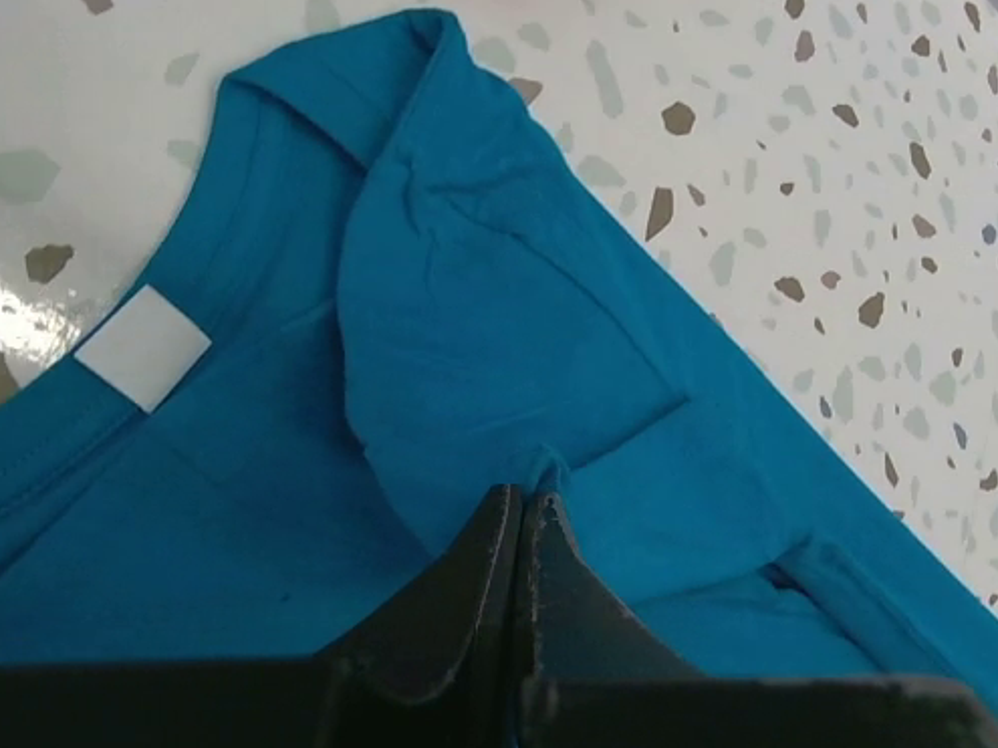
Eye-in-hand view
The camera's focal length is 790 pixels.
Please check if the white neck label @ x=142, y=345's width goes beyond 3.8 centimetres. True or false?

False

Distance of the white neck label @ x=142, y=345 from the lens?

8 inches

